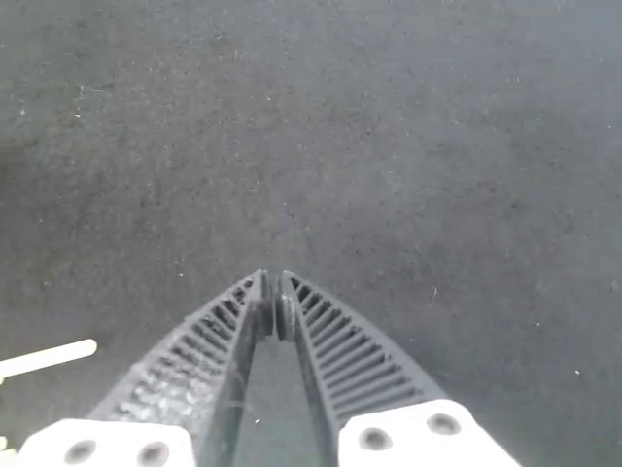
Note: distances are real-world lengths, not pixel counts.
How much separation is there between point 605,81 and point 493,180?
77 millimetres

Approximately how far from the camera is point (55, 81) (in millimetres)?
208

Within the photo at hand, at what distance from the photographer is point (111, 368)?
0.536 ft

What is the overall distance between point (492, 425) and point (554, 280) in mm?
60

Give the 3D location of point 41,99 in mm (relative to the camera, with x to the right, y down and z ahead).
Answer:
(-130, -62, 204)

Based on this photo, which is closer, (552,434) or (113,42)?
(552,434)

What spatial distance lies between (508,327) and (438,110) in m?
0.097

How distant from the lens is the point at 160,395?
0.278 feet

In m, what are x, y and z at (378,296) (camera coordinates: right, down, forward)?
(0.022, 0.024, 0.169)

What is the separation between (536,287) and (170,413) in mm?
142

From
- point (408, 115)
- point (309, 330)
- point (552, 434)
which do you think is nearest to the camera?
point (309, 330)

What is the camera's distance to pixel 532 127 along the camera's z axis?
0.632 ft

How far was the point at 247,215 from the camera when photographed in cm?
18.2

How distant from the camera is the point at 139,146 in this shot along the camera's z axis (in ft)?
0.637

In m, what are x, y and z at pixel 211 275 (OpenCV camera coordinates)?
(-0.043, 0.017, 0.174)

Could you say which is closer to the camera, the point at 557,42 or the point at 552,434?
the point at 552,434

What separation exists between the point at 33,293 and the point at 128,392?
0.385 feet

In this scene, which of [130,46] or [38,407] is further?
[130,46]

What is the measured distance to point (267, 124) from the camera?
0.196m

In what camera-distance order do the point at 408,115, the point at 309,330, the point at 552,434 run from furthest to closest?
the point at 408,115
the point at 552,434
the point at 309,330

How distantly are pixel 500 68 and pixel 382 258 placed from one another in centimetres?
10.8

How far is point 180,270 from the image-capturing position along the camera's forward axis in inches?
6.88

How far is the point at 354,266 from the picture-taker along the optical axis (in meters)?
0.173
